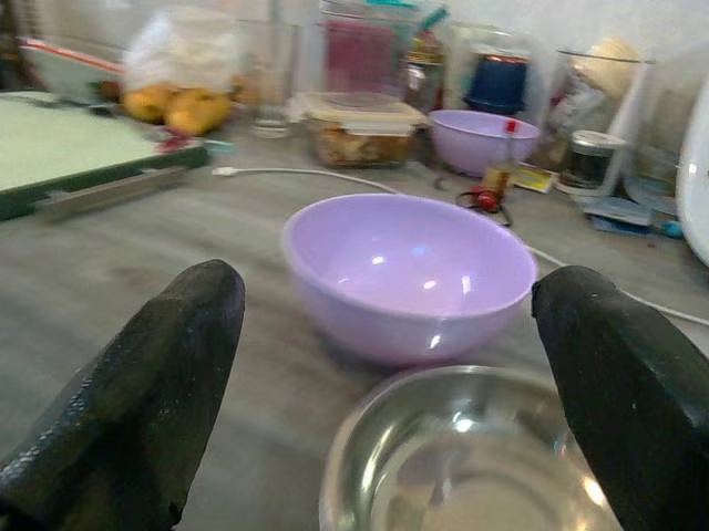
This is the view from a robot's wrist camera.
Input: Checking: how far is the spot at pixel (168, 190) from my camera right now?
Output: 0.403 meters
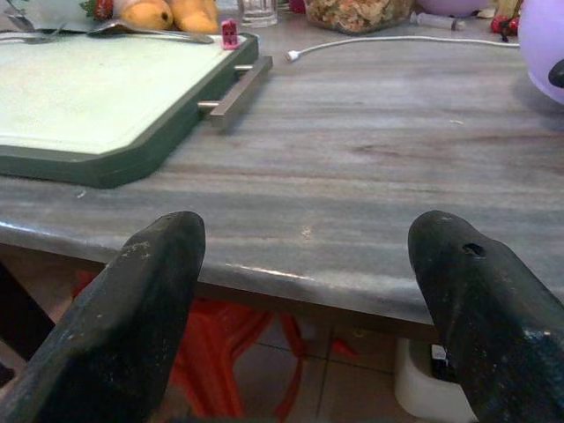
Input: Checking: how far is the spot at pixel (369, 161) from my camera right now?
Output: 0.216 meters
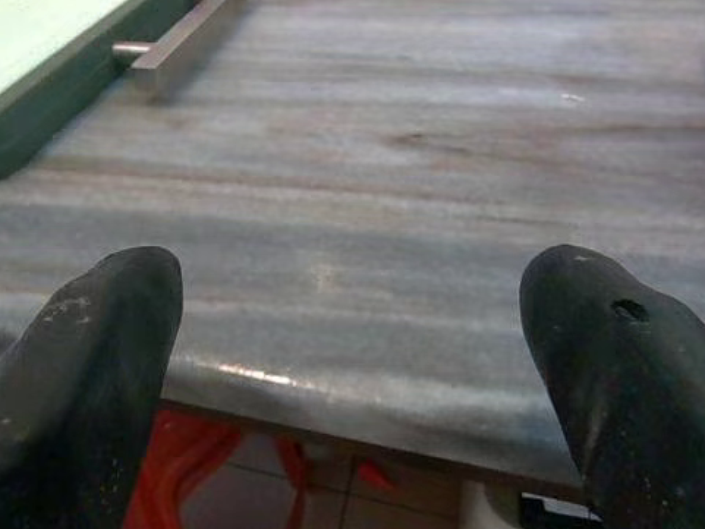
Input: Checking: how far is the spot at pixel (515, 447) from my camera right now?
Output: 0.127 meters
